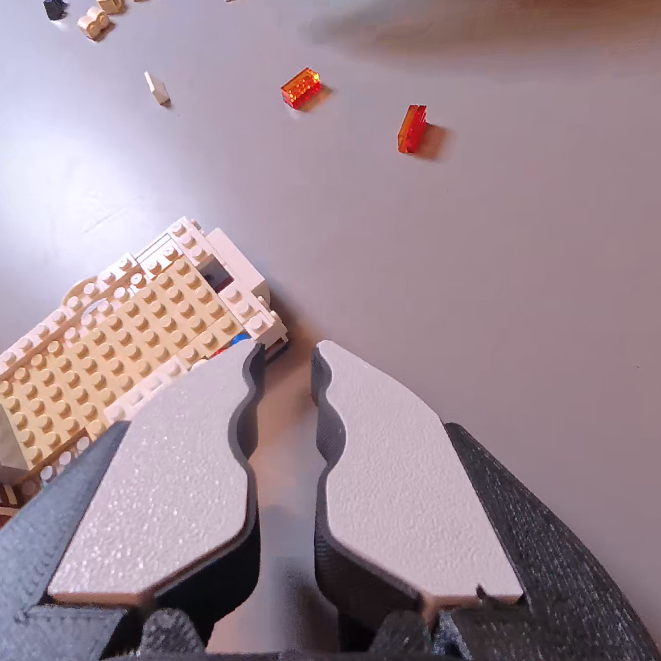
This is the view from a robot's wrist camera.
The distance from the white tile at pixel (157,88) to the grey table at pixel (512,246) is 7.4 inches.
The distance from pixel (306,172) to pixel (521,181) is 3.3 inches.
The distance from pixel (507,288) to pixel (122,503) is 5.5 inches.
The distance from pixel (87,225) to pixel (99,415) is 4.3 inches.
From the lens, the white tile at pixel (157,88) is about 9.4 inches away.
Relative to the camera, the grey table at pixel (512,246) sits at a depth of 6.7 inches.
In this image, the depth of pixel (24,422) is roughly 6.0 inches.
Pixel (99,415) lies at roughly 5.9 inches from the camera.
